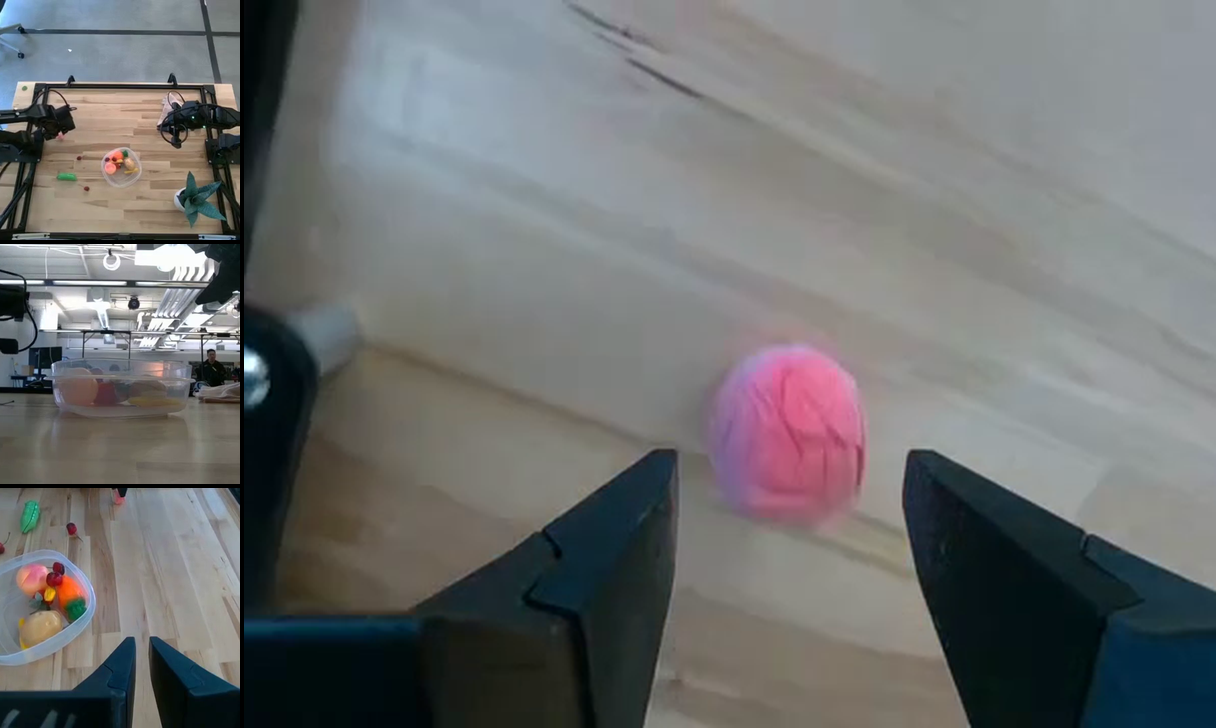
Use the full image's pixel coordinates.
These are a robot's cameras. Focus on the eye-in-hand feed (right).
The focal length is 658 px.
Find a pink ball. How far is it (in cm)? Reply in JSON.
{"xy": [787, 429], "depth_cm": 10.6}
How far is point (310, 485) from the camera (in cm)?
13.7
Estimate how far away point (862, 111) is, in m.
0.12
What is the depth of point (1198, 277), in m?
0.13
